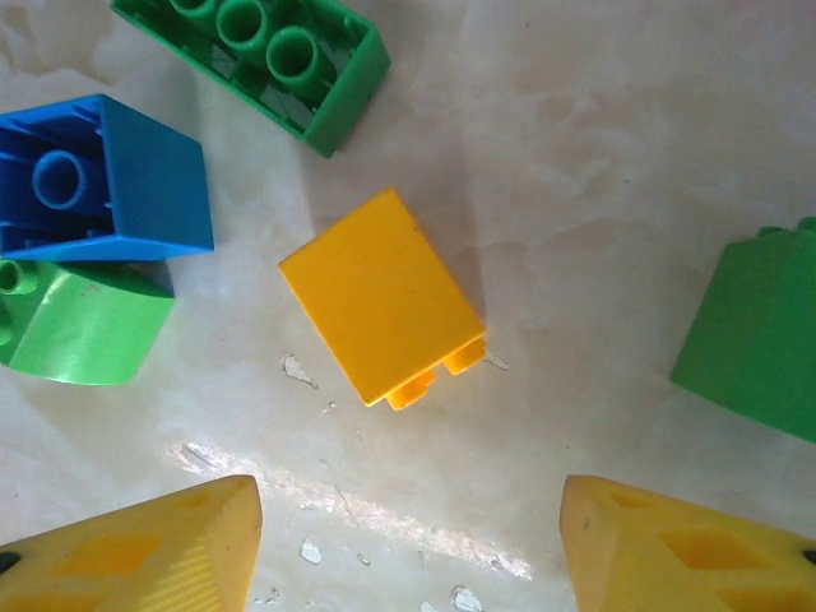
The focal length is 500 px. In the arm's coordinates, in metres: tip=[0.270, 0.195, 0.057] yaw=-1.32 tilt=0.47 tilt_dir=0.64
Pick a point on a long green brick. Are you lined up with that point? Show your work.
Long green brick: at (274, 58)
Where the gripper would land: (442, 434)
Gap right in the picture ≈ -0.039 m
Gap up in the picture ≈ 0.098 m
Picture right, in the arm's axes = (cos(yaw), sin(yaw)) = (cos(-1.32), sin(-1.32)) = (0.248, -0.969)
Picture up, in the arm's axes = (-sin(yaw), cos(yaw)) = (0.969, 0.248)
Move = gap right · picture right + gap up · picture up = -0.039 · (0.248, -0.969) + 0.098 · (0.969, 0.248) = (0.085, 0.062) m
New position = tip + move = (0.270, 0.195) + (0.085, 0.062) = (0.355, 0.257) m
Distance to move = √(0.085² + 0.062²) = 0.105 m
Lined up (within 0.02 m)? 0.105 ≥ 0.02, so no
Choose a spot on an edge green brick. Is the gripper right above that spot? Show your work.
Edge green brick: at (752, 338)
Where the gripper would land: (442, 434)
Gap right in the picture ≈ 0.066 m
Gap up in the picture ≈ 0.031 m
Picture right, in the arm's axes = (cos(yaw), sin(yaw)) = (cos(-1.32), sin(-1.32)) = (0.248, -0.969)
Picture up, in the arm's axes = (-sin(yaw), cos(yaw)) = (0.969, 0.248)
Move = gap right · picture right + gap up · picture up = 0.066 · (0.248, -0.969) + 0.031 · (0.969, 0.248) = (0.046, -0.056) m
New position = tip + move = (0.270, 0.195) + (0.046, -0.056) = (0.316, 0.139) m
Distance to move = √(0.046² + (-0.056)²) = 0.072 m
Lined up (within 0.02 m)? 0.072 ≥ 0.02, so no
